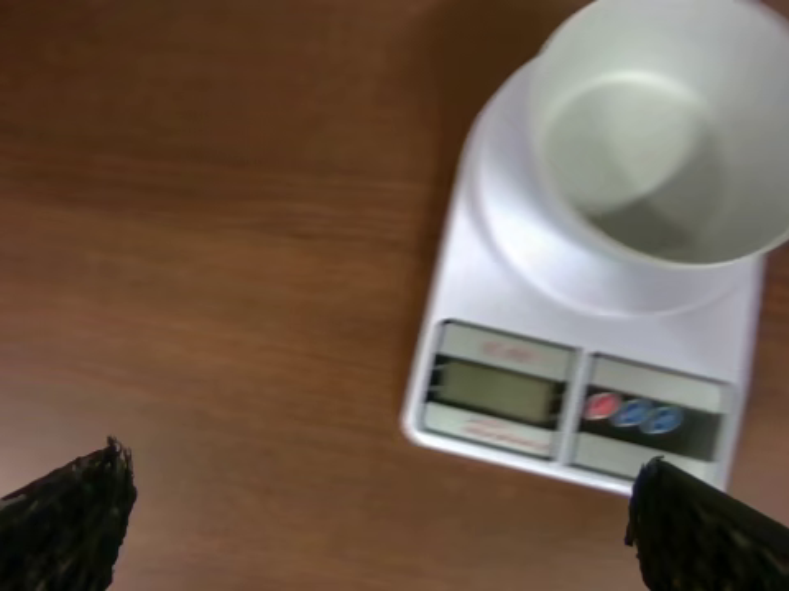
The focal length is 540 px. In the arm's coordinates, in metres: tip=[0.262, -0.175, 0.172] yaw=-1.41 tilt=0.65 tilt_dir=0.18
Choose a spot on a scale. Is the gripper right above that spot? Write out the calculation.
Scale: pixel (582, 360)
Going straight down, the gripper lands at: (395, 431)
Error right in the image ≈ 0.090 m
Error up in the image ≈ 0.035 m
Image right, in the arm's axes = (cos(yaw), sin(yaw)) = (cos(-1.41), sin(-1.41)) = (0.160, -0.987)
Image up, in the arm's axes = (-sin(yaw), cos(yaw)) = (0.987, 0.160)
Move = error right × image right + error up × image up = 0.090 × (0.160, -0.987) + 0.035 × (0.987, 0.160) = (0.049, -0.083) m
Goal = tip + move = (0.262, -0.175) + (0.049, -0.083) = (0.311, -0.258) m
Distance to move = √(0.049² + (-0.083)²) = 0.096 m
Lined up (within 0.02 m)? 0.096 ≥ 0.02, so no
